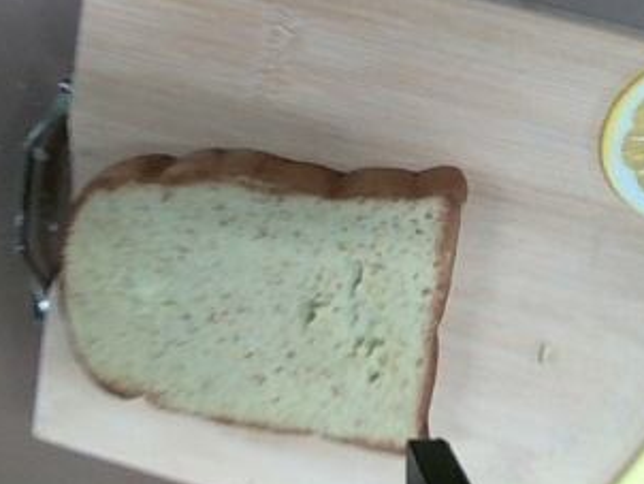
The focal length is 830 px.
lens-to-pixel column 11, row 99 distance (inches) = 11.9
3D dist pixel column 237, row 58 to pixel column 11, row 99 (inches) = 3.7
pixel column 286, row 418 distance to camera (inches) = 12.9
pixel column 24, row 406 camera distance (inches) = 14.8
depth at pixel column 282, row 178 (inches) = 11.1
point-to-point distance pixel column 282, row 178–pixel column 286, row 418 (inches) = 4.0
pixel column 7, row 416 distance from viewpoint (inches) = 15.0
